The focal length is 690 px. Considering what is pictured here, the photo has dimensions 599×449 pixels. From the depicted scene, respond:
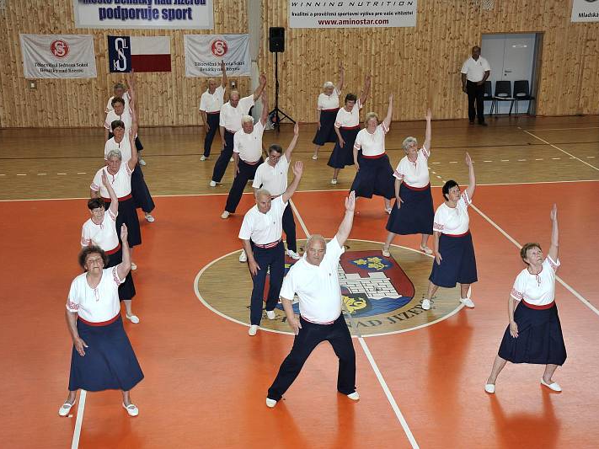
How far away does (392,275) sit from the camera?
35.7ft

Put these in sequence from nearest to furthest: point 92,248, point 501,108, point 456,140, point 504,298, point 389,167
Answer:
point 92,248 → point 504,298 → point 389,167 → point 456,140 → point 501,108

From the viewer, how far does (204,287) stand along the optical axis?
34.5ft

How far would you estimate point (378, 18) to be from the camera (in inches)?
882

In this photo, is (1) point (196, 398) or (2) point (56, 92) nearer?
(1) point (196, 398)

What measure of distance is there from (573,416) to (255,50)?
15.7 m

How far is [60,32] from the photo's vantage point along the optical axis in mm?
21469

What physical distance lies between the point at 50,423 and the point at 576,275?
26.2 feet

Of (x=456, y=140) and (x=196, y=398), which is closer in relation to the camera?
(x=196, y=398)

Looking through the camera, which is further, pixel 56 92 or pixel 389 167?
pixel 56 92

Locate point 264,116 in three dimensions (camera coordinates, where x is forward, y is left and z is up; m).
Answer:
(13.15, 0.67, 2.05)

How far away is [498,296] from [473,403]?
2.98 metres

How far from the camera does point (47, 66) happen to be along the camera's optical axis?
71.1 feet

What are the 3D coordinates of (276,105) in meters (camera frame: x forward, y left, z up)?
(22.13, 0.73, 3.80)

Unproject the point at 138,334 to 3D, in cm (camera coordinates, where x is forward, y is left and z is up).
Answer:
(913, 212, -144)

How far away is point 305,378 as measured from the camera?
8101mm

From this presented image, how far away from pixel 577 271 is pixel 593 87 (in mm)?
15373

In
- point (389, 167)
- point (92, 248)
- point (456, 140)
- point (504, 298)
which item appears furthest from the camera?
point (456, 140)

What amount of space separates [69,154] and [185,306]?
34.7ft

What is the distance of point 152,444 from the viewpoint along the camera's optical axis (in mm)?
6883

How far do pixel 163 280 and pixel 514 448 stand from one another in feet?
19.8

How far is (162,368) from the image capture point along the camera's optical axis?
8.30 m

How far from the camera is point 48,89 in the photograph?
72.1 feet
